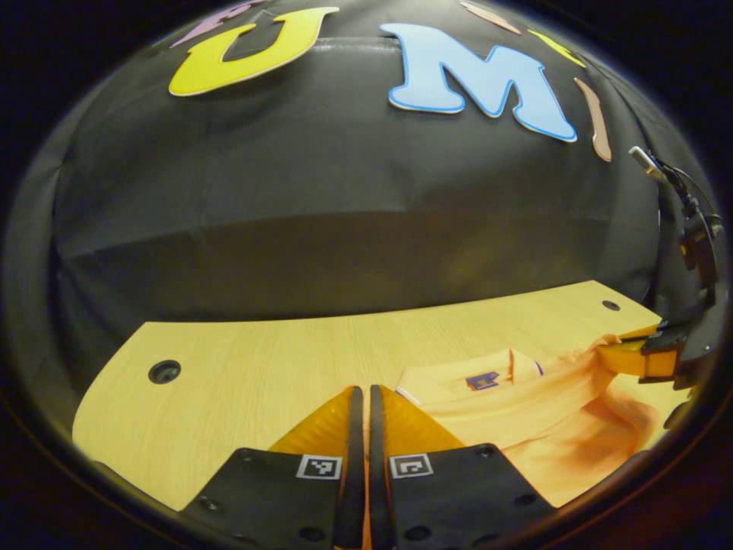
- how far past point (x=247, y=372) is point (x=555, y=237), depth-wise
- 13.5cm
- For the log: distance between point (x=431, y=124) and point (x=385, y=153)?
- 9.6cm
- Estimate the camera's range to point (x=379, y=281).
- 38.6cm
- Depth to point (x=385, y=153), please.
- 30.9cm
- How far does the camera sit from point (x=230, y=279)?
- 35.0cm
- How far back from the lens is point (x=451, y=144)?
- 31.2cm
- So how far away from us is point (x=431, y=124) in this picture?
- 29.6cm
